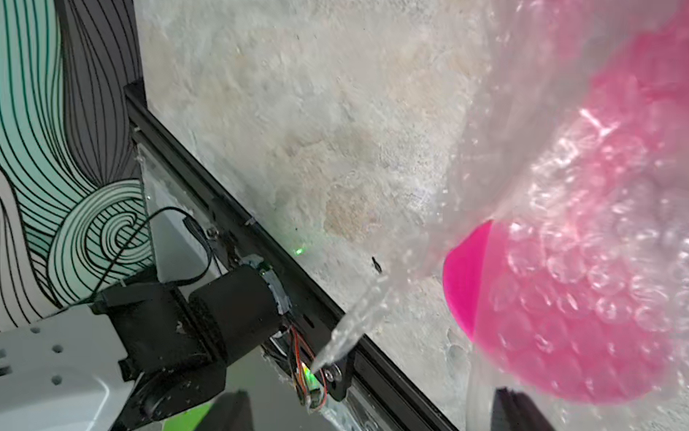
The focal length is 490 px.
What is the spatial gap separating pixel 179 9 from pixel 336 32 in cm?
19.4

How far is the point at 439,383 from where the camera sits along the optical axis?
311 millimetres

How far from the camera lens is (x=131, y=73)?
55.3 cm

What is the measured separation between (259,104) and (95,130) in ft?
1.01

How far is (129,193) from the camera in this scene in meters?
0.64

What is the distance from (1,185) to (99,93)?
0.449 feet

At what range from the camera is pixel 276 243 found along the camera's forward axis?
415 millimetres

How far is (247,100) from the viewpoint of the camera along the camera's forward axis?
1.193 feet

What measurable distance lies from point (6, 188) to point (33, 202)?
0.03m

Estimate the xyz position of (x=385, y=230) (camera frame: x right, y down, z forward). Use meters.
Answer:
(0.025, 0.006, 0.298)

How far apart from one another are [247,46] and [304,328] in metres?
0.21

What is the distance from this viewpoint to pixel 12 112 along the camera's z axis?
50.6 cm

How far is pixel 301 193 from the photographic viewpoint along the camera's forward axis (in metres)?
0.35

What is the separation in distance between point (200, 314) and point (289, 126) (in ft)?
0.50

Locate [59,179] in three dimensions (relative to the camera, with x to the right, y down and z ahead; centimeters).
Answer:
(-32.7, -4.2, 57.4)

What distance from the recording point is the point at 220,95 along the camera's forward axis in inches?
15.43

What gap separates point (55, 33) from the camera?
1.604 ft

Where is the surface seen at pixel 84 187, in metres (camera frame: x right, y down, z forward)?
(-0.310, -0.035, 0.597)
